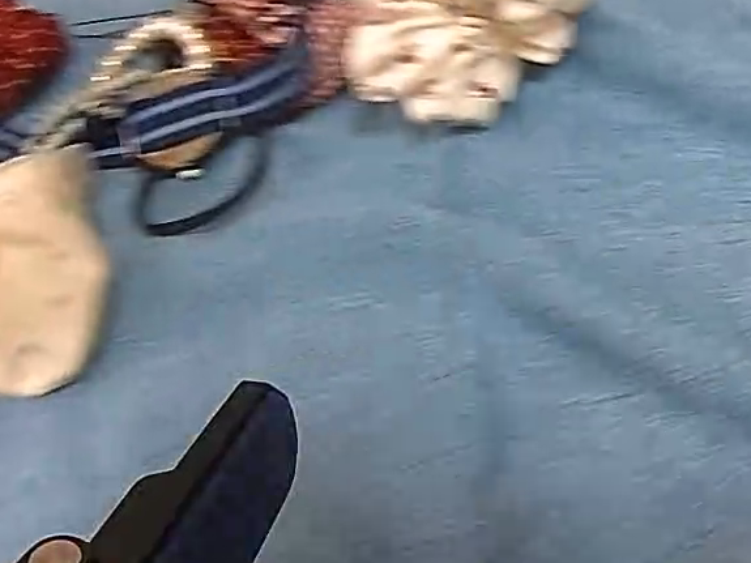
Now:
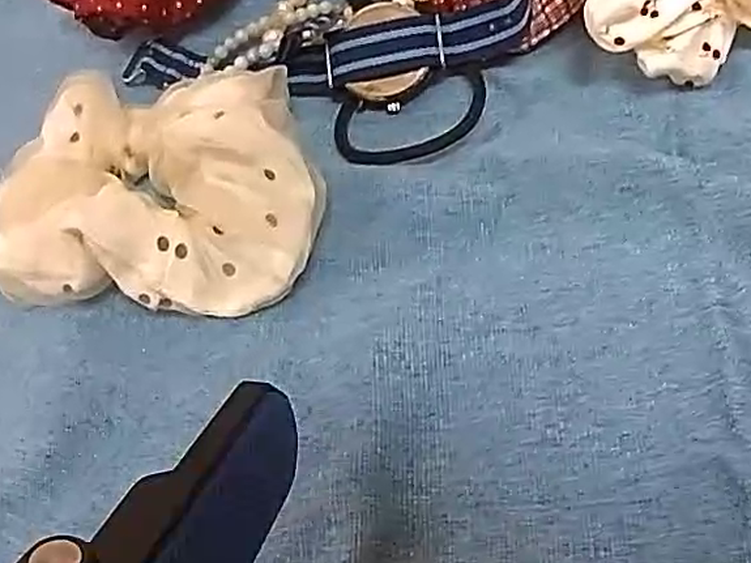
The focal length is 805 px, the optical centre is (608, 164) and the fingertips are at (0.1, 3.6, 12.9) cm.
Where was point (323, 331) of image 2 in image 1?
[110, 407]
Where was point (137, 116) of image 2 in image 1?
out of view
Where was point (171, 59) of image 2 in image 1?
out of view
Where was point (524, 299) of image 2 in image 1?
[284, 368]
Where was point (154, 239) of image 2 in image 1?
out of view
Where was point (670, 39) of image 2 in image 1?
[436, 83]
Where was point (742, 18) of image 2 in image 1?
[521, 52]
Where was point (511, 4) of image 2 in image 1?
[293, 59]
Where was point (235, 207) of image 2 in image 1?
[31, 290]
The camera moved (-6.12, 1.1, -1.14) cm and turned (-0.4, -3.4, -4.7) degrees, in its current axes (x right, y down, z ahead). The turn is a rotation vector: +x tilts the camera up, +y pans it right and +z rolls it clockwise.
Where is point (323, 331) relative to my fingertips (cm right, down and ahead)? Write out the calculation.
Same point in image 1: (110, 407)
Lens distortion: too large to triangulate
Depth ≈ 22.5 cm
Right of the camera ≈ -8.5 cm
Down from the camera ≈ 5.0 cm
Offset = (right, down, depth) - fingertips = (-8.5, 5.0, 22.5) - (0.1, 3.6, 12.9) = (-8.6, 1.4, 9.6) cm
Between the fingers? no
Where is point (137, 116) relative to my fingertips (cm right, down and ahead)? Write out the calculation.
Same point in image 1: out of view, so can't triangulate
Depth ≈ 24.8 cm
Right of the camera ≈ -16.6 cm
Down from the camera ≈ -1.7 cm
Offset = (right, down, depth) - fingertips = (-16.6, -1.7, 24.8) - (0.1, 3.6, 12.9) = (-16.7, -5.3, 11.9) cm
Between the fingers? no
